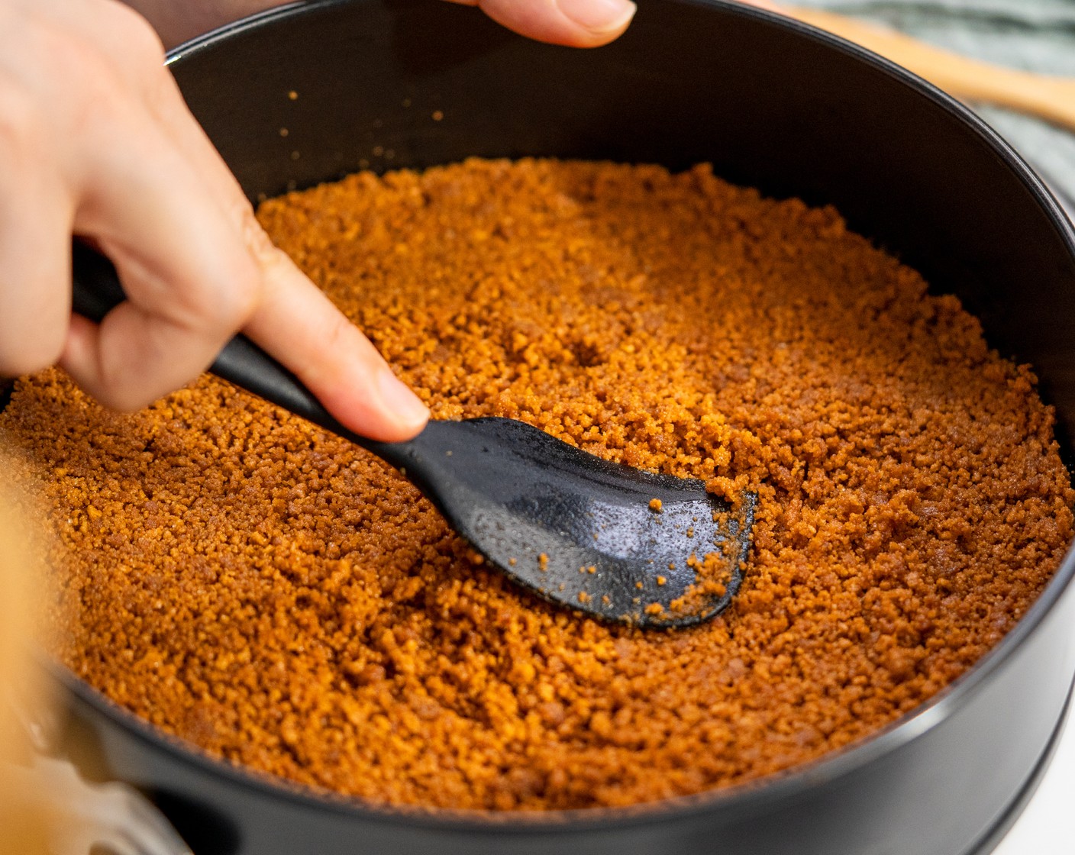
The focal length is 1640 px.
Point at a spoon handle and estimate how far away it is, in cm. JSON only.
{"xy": [229, 360], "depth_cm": 35.5}
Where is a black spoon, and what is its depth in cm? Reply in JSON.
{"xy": [530, 496], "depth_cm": 38.3}
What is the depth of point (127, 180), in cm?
32.2
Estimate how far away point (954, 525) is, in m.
0.392
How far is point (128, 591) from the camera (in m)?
0.378
